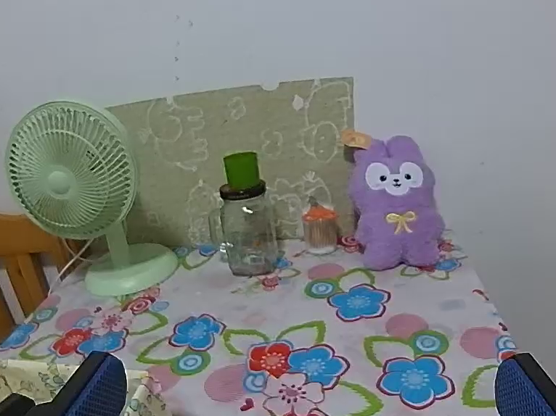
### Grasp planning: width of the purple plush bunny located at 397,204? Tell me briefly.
13.0 centimetres wide.

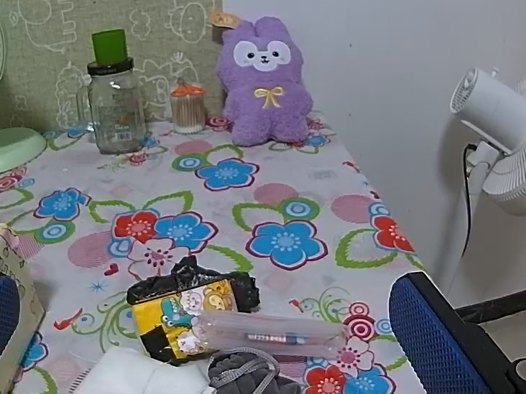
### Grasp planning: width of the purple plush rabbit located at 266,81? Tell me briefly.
12.4 centimetres wide.

